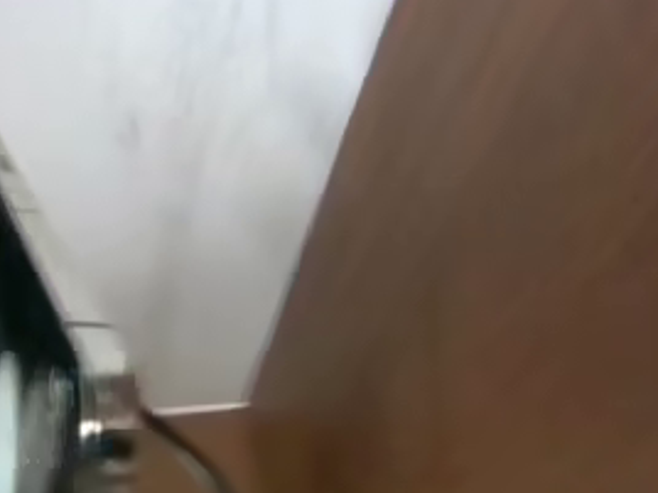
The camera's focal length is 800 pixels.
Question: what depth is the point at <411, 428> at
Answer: It's about 56.3 cm away.

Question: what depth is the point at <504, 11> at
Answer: It's about 43.7 cm away.

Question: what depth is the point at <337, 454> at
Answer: It's about 70.5 cm away.

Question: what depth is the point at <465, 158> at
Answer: It's about 48.1 cm away.

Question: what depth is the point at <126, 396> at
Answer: It's about 8.9 cm away.

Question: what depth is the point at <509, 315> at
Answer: It's about 44.4 cm away.

